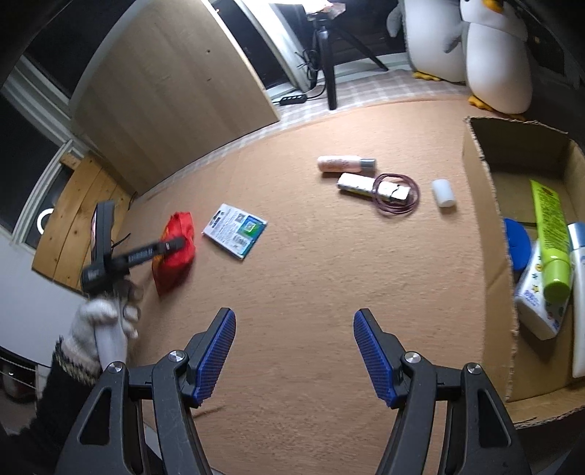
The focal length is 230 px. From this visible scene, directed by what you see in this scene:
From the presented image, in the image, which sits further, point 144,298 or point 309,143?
point 144,298

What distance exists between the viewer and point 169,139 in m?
0.446

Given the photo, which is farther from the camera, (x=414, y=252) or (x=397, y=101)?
(x=397, y=101)

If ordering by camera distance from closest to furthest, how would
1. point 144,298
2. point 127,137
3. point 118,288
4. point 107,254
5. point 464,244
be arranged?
point 464,244 → point 107,254 → point 118,288 → point 144,298 → point 127,137

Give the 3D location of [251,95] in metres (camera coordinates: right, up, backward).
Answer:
(-0.081, 0.304, -0.353)

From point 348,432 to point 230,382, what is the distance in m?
0.137

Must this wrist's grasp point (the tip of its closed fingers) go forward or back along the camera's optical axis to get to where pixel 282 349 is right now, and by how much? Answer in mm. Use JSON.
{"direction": "forward", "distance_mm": 77}

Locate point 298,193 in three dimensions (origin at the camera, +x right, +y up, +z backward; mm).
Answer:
(7, 77, -282)

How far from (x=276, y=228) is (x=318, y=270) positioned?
3.22 inches

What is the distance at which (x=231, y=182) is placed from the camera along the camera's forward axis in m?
0.365

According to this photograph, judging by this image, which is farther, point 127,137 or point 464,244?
point 127,137

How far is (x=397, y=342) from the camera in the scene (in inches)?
3.27

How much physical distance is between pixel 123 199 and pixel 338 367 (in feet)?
2.778

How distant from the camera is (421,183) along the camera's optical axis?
0.684 ft

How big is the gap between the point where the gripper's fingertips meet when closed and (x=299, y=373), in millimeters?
96

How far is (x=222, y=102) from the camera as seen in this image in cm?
36.8

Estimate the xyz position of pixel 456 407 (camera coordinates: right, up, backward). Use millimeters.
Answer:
(60, -57, -52)

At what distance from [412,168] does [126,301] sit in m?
0.402

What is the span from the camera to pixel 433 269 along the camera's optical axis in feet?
0.565

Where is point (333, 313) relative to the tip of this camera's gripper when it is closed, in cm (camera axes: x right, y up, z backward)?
(3.6, -1.8, -7.1)

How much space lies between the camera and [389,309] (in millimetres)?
178

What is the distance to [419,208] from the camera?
200 mm

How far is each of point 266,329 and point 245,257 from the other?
0.097m

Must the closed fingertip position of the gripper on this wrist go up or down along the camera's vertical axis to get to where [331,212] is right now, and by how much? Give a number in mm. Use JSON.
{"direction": "up", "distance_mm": 83}

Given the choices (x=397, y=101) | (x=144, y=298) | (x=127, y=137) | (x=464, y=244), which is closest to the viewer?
(x=464, y=244)

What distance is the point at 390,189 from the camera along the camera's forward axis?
0.212 m

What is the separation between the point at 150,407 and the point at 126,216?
638 millimetres
